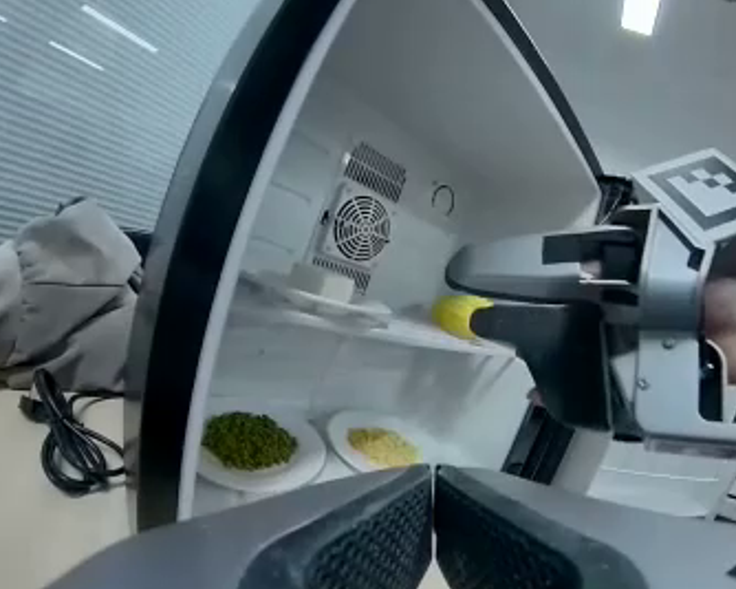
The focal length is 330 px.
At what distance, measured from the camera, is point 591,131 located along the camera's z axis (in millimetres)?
2305

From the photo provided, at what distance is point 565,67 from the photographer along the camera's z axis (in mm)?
2314

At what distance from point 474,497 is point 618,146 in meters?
3.215

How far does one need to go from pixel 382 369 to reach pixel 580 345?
0.343m

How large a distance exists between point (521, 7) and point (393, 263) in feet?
10.003

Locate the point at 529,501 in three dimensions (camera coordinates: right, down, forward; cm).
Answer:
(4.1, 5.5, 7.2)

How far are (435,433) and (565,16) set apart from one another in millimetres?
3192

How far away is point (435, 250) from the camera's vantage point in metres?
0.494

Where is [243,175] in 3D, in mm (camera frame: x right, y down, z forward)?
(-53, -50, 136)

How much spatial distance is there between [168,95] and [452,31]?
1049mm

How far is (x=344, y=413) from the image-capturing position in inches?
16.59

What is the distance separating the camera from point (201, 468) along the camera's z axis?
0.247 metres

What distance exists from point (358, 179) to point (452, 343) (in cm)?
22.5

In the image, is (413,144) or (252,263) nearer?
(252,263)

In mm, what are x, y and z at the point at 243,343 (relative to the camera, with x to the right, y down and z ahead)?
(-136, 52, 360)

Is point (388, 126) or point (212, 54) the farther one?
point (212, 54)

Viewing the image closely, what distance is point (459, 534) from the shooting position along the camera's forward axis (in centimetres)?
8.5

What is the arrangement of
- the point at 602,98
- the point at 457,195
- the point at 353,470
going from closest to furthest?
1. the point at 353,470
2. the point at 457,195
3. the point at 602,98

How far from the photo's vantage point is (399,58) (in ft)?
0.823

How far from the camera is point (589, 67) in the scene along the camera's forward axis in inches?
86.90

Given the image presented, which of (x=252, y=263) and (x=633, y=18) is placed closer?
(x=252, y=263)

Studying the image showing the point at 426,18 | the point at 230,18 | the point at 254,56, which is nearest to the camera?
the point at 254,56

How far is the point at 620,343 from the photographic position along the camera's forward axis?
0.146 meters
